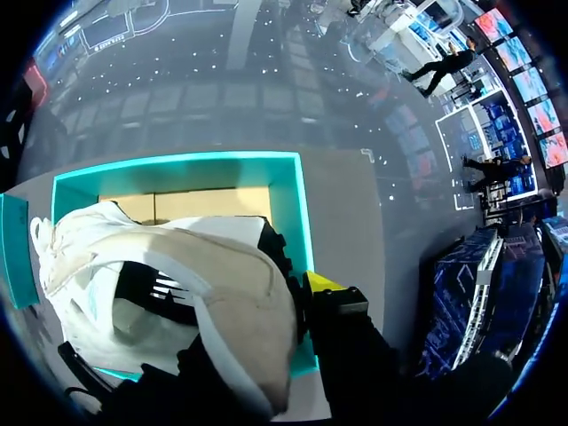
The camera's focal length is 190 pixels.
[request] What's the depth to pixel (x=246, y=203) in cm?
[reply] It's about 32.7 cm away.
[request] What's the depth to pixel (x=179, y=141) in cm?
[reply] It's about 30.7 cm away.
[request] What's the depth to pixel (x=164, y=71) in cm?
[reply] It's about 30.4 cm away.
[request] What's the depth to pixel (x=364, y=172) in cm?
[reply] It's about 43.9 cm away.
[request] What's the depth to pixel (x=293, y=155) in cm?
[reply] It's about 21.8 cm away.
